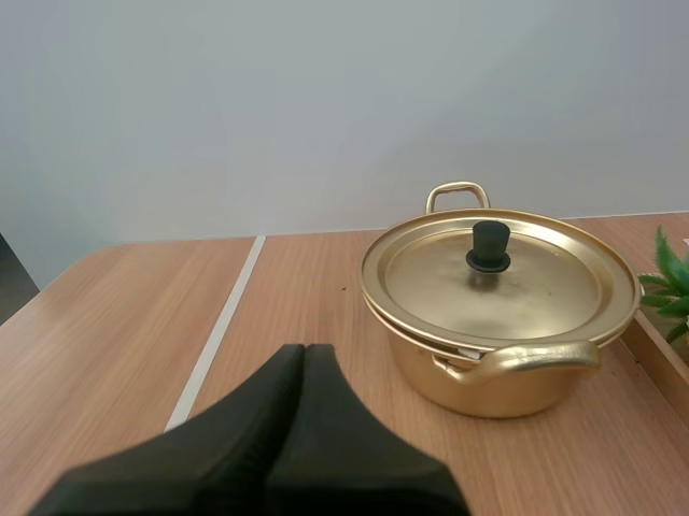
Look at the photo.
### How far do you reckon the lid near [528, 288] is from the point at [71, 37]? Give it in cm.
45.9

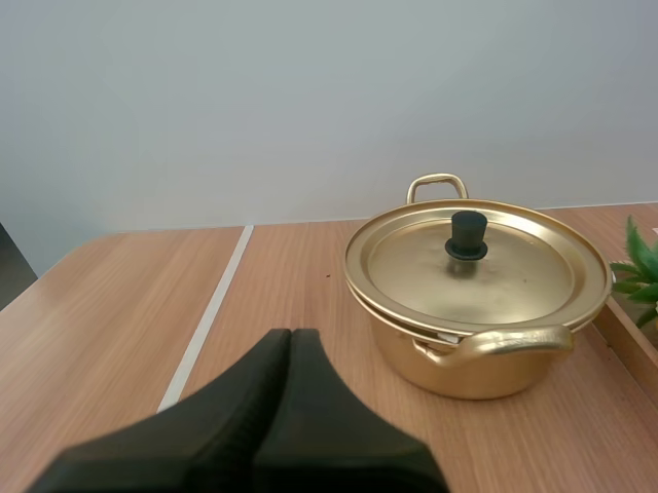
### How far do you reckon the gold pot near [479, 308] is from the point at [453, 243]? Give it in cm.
5.8

